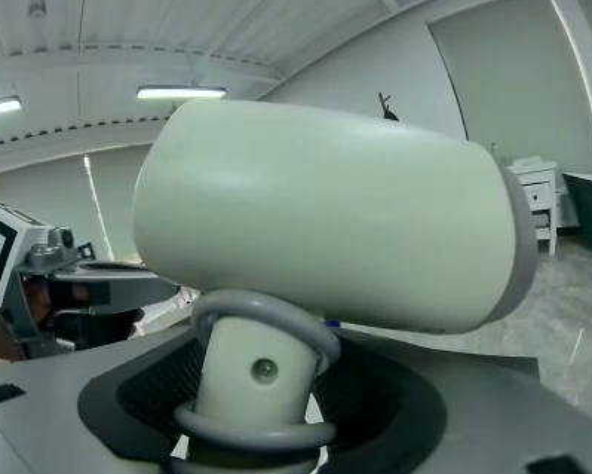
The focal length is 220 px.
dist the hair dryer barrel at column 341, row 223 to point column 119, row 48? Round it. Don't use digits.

two hundred fifty-eight centimetres

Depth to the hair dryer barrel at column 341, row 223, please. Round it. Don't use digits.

seven centimetres

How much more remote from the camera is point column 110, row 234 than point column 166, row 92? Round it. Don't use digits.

one hundred centimetres

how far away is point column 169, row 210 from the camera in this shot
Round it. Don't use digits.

six centimetres

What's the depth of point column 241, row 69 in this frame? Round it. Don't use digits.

two hundred twenty centimetres

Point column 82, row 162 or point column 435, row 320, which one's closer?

point column 435, row 320

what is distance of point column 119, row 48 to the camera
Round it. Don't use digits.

one hundred twenty-two centimetres

